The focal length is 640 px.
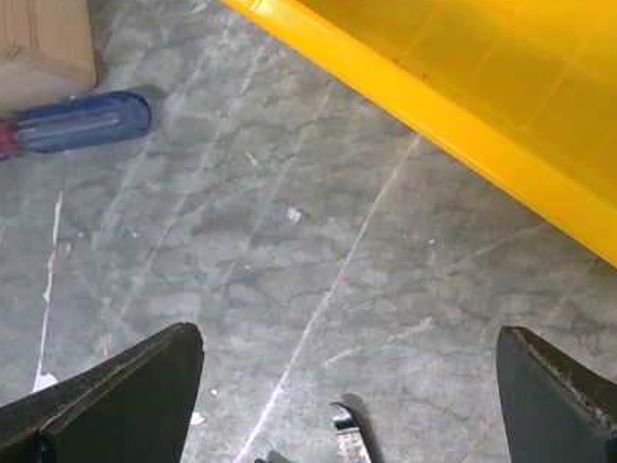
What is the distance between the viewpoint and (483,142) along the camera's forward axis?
0.537 ft

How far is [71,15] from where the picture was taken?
0.935ft

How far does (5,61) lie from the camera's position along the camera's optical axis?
0.255 metres

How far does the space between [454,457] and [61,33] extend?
22.9 centimetres

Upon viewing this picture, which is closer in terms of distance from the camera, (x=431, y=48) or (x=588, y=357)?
(x=588, y=357)

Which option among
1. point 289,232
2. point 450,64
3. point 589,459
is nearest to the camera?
point 589,459

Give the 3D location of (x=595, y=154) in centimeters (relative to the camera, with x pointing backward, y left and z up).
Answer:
(-20.7, -9.6, 2.6)

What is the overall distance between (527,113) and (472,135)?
0.209 ft

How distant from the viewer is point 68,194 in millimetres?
300

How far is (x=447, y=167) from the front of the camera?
0.753ft

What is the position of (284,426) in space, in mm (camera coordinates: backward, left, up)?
(-252, 9, -77)

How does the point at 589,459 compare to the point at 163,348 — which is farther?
the point at 163,348

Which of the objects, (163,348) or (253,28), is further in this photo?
(253,28)

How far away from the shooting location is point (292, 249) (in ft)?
0.832

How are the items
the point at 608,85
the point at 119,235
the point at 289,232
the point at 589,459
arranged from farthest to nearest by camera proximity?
the point at 119,235 > the point at 289,232 > the point at 608,85 > the point at 589,459

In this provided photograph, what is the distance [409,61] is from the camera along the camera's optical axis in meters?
0.235

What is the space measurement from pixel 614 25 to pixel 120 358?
0.185 metres

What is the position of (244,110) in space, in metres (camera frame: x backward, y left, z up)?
(-0.265, 0.025, 0.049)

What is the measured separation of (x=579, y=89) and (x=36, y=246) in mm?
242

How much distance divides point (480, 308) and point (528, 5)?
107 mm

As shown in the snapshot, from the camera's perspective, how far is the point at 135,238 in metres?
0.284

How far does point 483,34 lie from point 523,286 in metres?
0.090

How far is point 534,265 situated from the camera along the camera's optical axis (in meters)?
0.215
